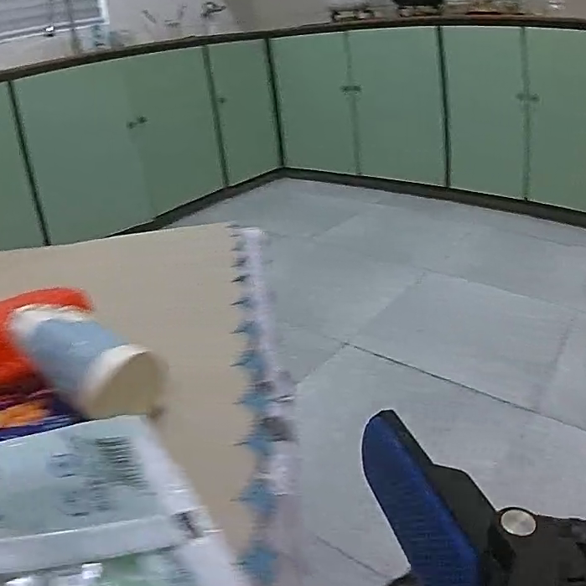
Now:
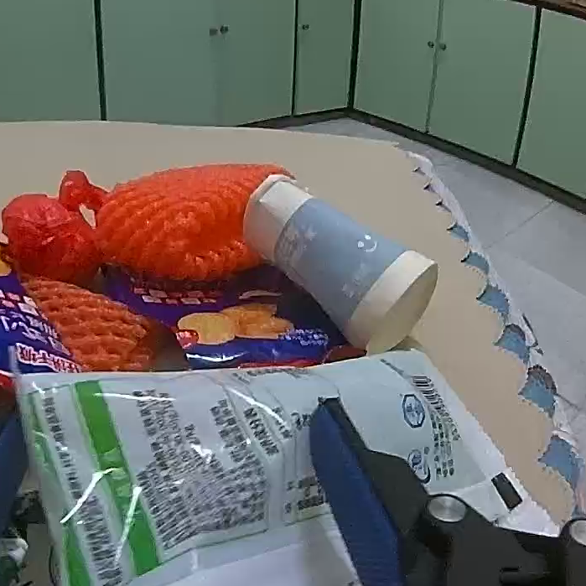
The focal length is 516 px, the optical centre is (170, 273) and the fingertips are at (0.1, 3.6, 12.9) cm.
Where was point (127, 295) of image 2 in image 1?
out of view
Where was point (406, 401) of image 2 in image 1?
[58, 460]
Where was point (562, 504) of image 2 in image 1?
[244, 537]
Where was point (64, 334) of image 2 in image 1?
out of view
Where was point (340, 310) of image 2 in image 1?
[70, 399]
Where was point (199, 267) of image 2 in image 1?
out of view
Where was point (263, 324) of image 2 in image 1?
[28, 415]
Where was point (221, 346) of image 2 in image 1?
out of view
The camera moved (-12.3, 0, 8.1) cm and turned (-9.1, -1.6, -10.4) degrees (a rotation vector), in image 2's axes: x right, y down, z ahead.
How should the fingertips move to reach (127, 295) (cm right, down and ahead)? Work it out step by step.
In image 1: out of view, so can't triangulate
Depth by eye ≈ 23.1 cm
Right of the camera = (x - centre x) × depth / focal length = (127 - 170) × 23.1 / 516 = -1.9 cm
Down from the camera = (y - centre y) × depth / focal length = (295 - 273) × 23.1 / 516 = 1.0 cm
Offset = (right, down, depth) - fingertips = (-1.9, 1.0, 23.1) - (0.1, 3.6, 12.9) = (-2.0, -2.6, 10.2) cm
If I closed now, would that point be between the fingertips? no
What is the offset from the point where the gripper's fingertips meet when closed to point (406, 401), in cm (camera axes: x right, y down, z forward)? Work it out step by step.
In image 1: (58, 460)
Lens distortion: too large to triangulate
Depth by eye ≈ 14.2 cm
Right of the camera ≈ 7.2 cm
Down from the camera ≈ 3.9 cm
Offset = (right, down, depth) - fingertips = (7.2, 3.9, 14.2) - (0.1, 3.6, 12.9) = (7.1, 0.3, 1.3) cm
If I closed now, would that point be between the fingertips? no
